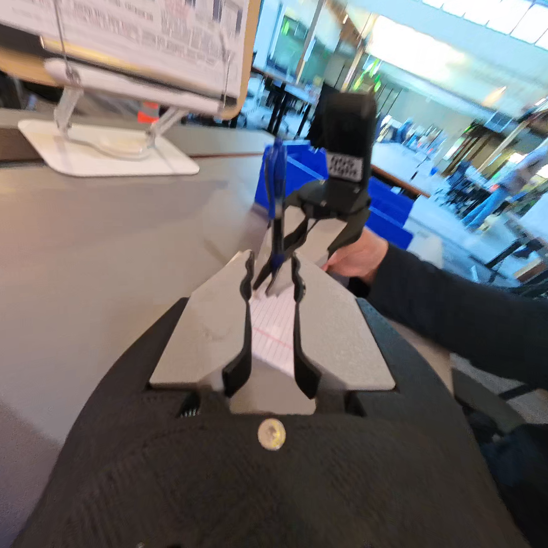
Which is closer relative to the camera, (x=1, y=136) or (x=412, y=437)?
(x=412, y=437)

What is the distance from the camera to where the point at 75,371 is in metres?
0.164

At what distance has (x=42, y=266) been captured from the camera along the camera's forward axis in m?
0.209

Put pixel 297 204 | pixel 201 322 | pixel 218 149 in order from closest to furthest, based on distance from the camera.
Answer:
pixel 201 322 → pixel 297 204 → pixel 218 149

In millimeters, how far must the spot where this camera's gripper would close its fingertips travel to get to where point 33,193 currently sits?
310

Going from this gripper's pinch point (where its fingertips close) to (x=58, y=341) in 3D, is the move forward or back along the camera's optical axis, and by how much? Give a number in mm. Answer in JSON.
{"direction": "forward", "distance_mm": 20}

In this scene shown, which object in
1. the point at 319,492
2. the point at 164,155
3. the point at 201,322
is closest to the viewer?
the point at 319,492

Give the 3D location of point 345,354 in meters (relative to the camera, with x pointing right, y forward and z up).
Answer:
(0.022, 0.072, -0.025)

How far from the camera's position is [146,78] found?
28.6cm

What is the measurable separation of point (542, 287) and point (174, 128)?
313.9cm

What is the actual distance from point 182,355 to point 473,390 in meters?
0.691

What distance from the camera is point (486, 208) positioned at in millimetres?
4079

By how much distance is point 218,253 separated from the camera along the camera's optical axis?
309 mm

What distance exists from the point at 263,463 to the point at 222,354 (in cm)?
3.2

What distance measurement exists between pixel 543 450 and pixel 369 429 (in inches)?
18.01

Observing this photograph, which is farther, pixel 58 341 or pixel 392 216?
pixel 392 216

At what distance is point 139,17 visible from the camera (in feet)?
0.839

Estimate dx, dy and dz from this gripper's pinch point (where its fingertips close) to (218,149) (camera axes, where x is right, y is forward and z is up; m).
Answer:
(-0.143, 0.440, 0.306)

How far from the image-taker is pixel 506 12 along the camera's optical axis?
4269 mm

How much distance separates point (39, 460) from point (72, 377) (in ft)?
0.151

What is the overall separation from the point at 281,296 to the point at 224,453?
0.810ft

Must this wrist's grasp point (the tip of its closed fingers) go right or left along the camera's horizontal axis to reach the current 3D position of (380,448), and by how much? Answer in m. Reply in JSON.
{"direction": "right", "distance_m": 0.022}

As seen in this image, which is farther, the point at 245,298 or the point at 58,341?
the point at 58,341

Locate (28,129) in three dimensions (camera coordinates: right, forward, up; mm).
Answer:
(-366, 343, 216)

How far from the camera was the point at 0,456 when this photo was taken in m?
0.126

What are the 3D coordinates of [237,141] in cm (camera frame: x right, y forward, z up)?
(-11.2, 70.0, 40.5)

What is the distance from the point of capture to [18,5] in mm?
195
